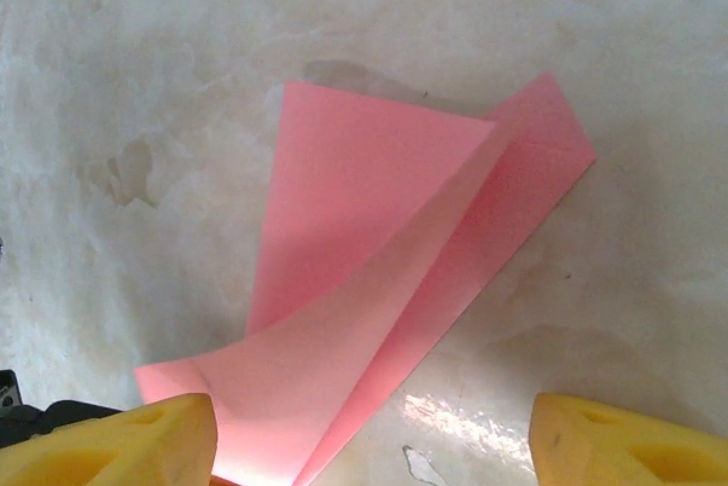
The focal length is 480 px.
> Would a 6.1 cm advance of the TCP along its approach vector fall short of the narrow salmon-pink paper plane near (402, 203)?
no
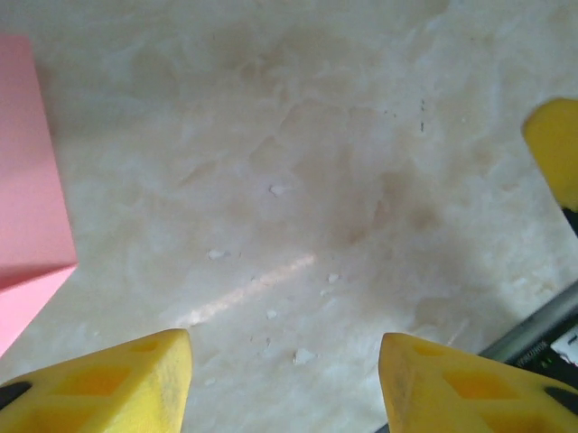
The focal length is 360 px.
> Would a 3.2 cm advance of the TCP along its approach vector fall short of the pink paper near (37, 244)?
yes
